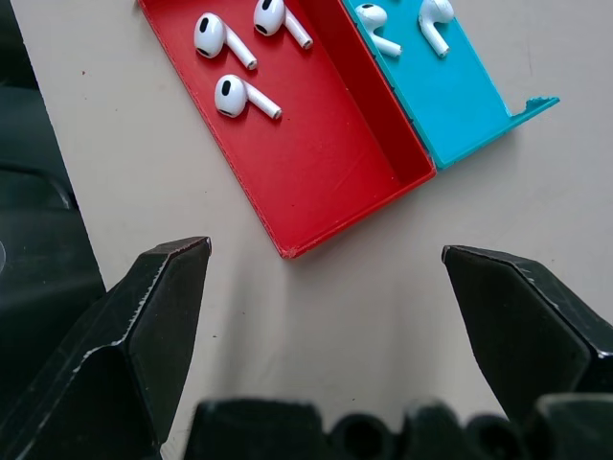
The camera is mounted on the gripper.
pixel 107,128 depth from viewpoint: 17.4 centimetres
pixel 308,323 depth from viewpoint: 17.6 centimetres
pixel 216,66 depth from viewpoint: 18.2 centimetres
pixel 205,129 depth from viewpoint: 18.1 centimetres
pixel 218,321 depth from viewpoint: 17.1 centimetres
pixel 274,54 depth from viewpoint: 18.6 centimetres
